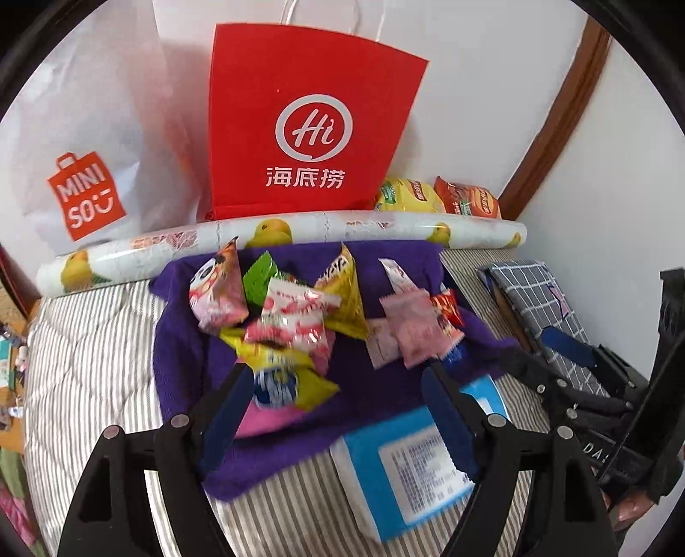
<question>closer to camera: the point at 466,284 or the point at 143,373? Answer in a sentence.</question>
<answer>The point at 143,373 is closest.</answer>
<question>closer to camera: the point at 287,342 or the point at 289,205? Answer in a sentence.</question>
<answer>The point at 287,342 is closest.</answer>
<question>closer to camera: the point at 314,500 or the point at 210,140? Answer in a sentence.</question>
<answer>The point at 314,500 is closest.</answer>
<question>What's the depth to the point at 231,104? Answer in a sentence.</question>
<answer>Its depth is about 0.187 metres.</answer>
